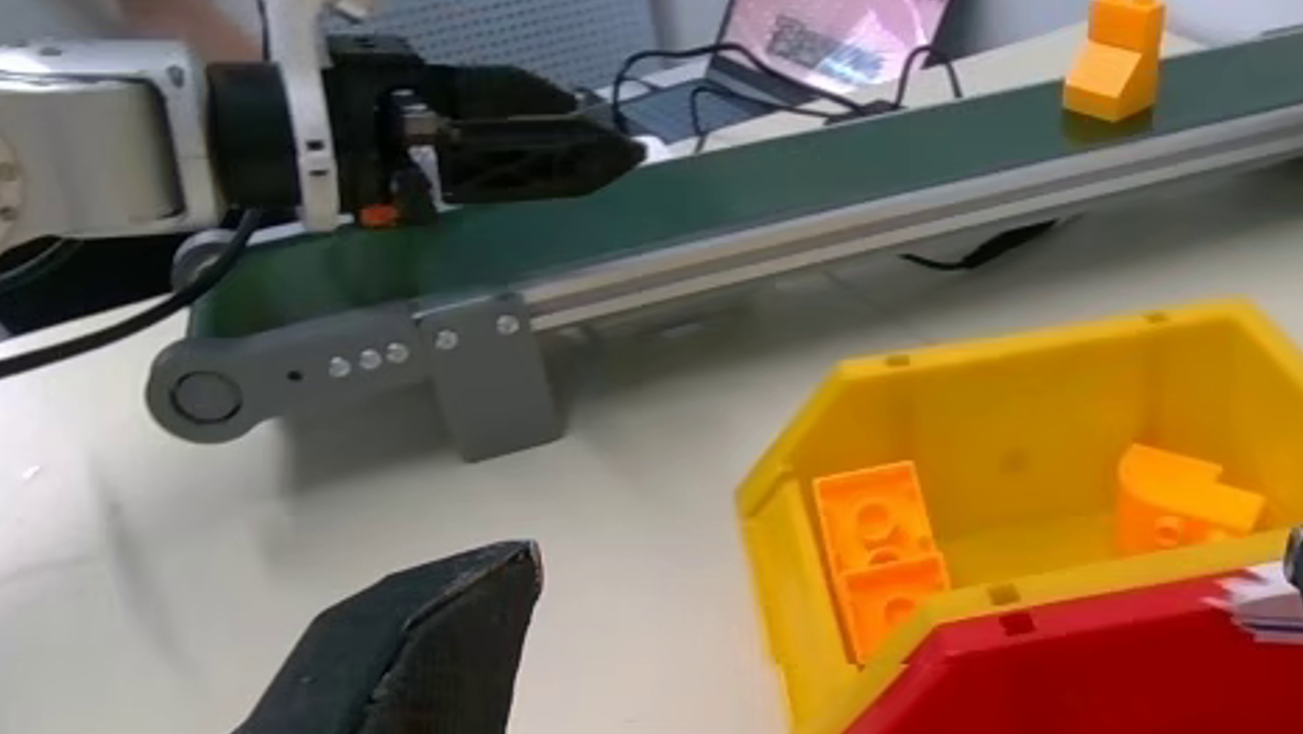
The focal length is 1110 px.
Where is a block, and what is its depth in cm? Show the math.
Position in the image: (1176, 500)
Opposite edges: (1120, 499), (1262, 499)
Apparent size = 1262 - 1120 = 142 px
Physical size: about 4.3 cm
Distance from the camera = focal length * physical size / apparent size = 1110 * 4.3 / 142 = 33.6 cm
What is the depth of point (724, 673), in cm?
35.3
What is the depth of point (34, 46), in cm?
34.8
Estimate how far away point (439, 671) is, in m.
0.078
